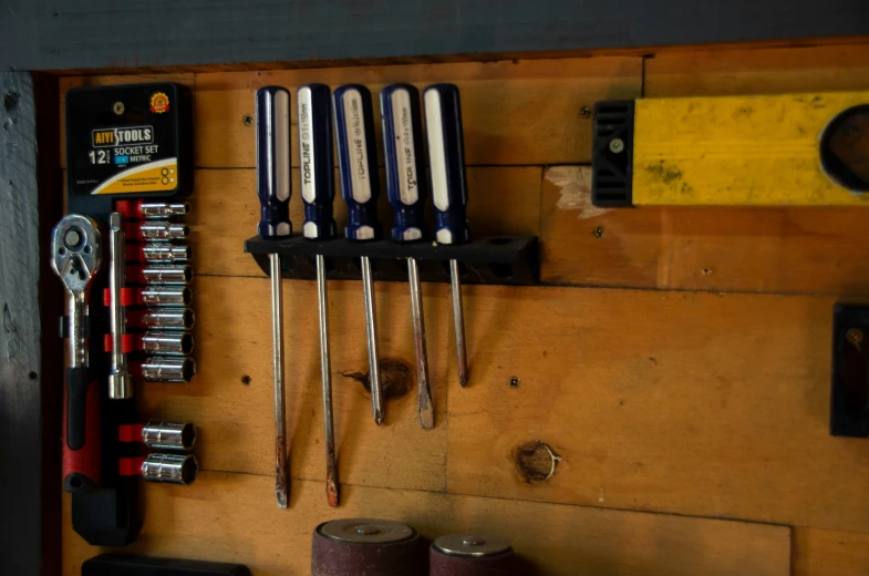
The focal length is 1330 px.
Please tell me the depth of the white handled screwdriver located at column 273, row 229 as seen from the camera.
(A) 79.7 centimetres
(B) 131.7 centimetres
(A) 79.7 centimetres
Is the white handled screwdriver located at column 273, row 229 or the ratchet wrench located at column 80, row 378 the larger object?
(A) the white handled screwdriver
(B) the ratchet wrench
(A) the white handled screwdriver
What's the physical length of the black plastic screwdriver holder located at column 393, row 258?
(A) 17.2 centimetres
(B) 12.3 centimetres
(A) 17.2 centimetres
What distance separates the black plastic screwdriver holder located at column 393, row 258 from the camera?
(A) 113.2 centimetres
(B) 78.1 centimetres
(B) 78.1 centimetres
What distance separates the sanding drum located at column 472, row 556 from the camera?
(A) 74.8 centimetres
(B) 36.5 centimetres
(A) 74.8 centimetres
